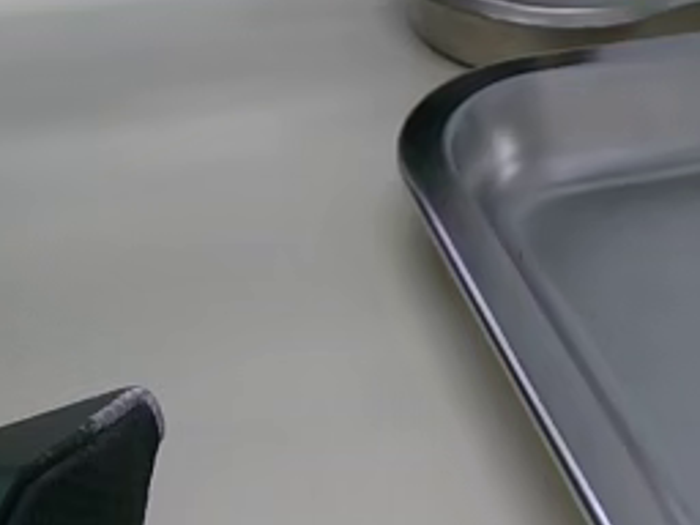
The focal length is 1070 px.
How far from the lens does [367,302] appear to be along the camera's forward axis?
0.763ft

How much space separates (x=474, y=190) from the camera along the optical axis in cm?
24.2

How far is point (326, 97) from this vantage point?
0.307 m

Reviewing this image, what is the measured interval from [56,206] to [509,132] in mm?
111

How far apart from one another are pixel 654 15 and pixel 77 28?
6.95 inches

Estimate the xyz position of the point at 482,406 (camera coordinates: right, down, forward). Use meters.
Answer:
(0.026, 0.028, 0.205)

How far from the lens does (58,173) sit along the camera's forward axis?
0.922ft

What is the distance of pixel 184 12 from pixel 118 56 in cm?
3.4

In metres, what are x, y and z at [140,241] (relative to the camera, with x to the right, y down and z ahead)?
(-0.048, -0.004, 0.255)

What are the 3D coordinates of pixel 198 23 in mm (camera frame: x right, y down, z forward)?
(-47, -74, 349)

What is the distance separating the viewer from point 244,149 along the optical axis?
28.7 centimetres

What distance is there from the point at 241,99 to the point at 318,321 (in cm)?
10.0

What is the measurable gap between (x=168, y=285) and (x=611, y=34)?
13.6cm

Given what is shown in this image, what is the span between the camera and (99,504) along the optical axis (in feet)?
0.281

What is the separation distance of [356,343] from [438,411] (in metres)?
0.026

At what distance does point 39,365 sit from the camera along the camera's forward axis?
22.3cm

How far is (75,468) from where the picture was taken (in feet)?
0.264

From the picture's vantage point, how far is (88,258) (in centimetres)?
25.1
